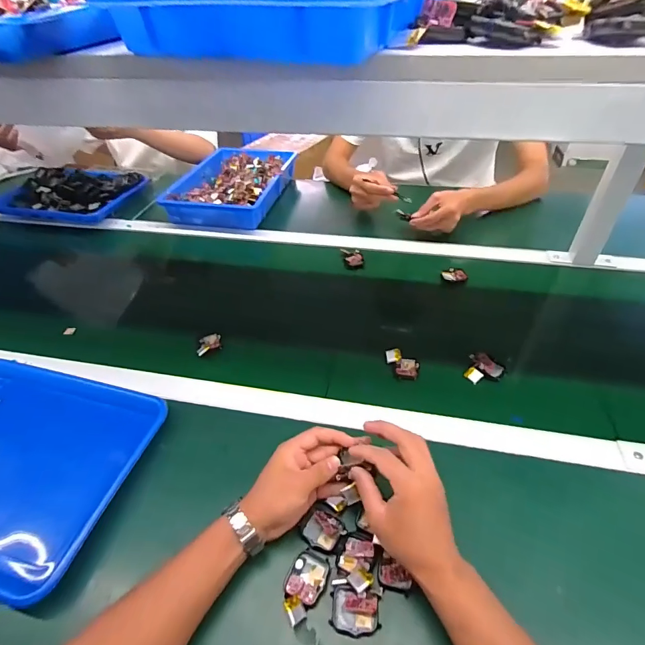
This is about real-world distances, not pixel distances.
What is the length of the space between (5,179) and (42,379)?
878mm

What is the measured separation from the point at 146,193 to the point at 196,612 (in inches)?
40.45

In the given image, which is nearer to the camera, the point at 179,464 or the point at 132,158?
the point at 179,464

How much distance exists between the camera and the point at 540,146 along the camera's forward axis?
2.917ft

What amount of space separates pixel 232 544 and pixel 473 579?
0.221 metres

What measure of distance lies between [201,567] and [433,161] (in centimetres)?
104.4

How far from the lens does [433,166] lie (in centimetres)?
107.8

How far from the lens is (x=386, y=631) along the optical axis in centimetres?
37.5

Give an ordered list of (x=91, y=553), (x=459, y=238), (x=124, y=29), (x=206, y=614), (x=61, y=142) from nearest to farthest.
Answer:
(x=124, y=29), (x=206, y=614), (x=91, y=553), (x=459, y=238), (x=61, y=142)

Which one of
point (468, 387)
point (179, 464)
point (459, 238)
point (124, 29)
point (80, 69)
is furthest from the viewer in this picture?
point (459, 238)

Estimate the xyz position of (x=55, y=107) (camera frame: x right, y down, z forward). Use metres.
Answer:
(-0.238, -0.192, 0.355)

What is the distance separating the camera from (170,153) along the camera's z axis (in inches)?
41.96

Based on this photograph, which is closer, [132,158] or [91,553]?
[91,553]

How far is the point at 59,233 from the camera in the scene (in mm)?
1203

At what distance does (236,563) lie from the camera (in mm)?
389

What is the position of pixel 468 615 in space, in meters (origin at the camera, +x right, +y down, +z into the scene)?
(0.120, 0.242, 0.330)

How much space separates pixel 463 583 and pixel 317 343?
37.0cm

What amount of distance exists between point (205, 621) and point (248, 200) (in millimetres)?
770

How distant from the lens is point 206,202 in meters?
0.925

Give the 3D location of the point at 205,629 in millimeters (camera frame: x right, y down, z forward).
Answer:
(-110, 288, 374)

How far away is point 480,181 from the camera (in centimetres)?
114.7

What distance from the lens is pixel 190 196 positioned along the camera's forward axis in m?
0.950

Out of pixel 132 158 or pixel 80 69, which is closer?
pixel 80 69
